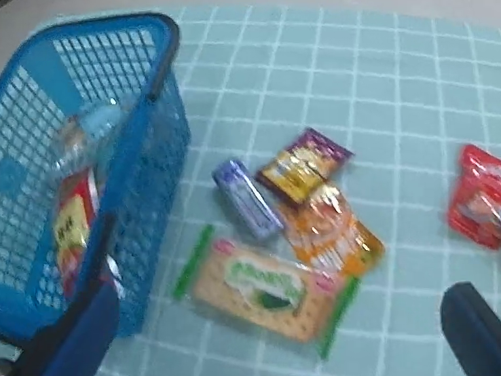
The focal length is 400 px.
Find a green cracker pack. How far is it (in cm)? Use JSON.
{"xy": [270, 288], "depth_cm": 28.6}
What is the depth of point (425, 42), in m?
0.411
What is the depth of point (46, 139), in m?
0.351
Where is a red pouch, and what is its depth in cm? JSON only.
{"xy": [481, 194], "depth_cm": 29.7}
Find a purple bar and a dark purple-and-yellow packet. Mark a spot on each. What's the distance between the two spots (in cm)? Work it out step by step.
Purple bar: at (248, 198), depth ≈ 32.3 cm
Dark purple-and-yellow packet: at (303, 164), depth ≈ 34.0 cm
Offset across the image ≈ 5.3 cm
Depth offset = 34.0 - 32.3 = 1.7 cm
Distance = √(offset across the image² + depth offset²) = √(5.3² + 1.7²) = 5.6 cm
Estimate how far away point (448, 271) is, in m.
0.290
